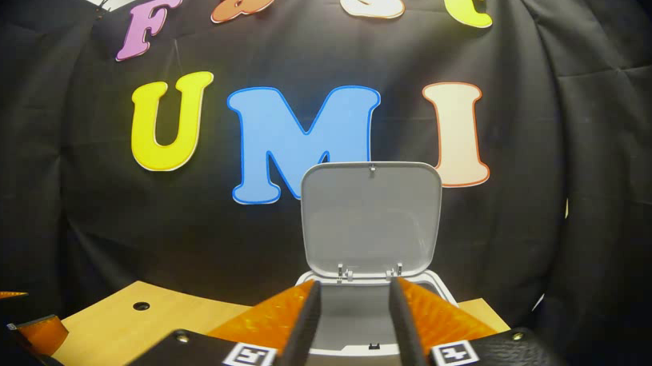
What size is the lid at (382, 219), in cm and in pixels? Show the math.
Actual size ≈ 19.6 cm
Edge pixels: (302, 219), (438, 219)
Apparent size = 438 − 302 = 136 px
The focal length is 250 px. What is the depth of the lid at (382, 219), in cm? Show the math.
Distance from the camera = focal length × actual size ÷ apparent size = 250 × 19.6 ÷ 136 = 36.0 cm
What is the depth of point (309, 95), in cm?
56.4
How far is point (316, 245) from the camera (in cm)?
35.7
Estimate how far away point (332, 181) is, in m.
0.337
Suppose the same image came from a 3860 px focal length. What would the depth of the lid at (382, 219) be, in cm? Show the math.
Distance from the camera = focal length × actual size ÷ apparent size = 3860 × 19.6 ÷ 136 = 556.3 cm
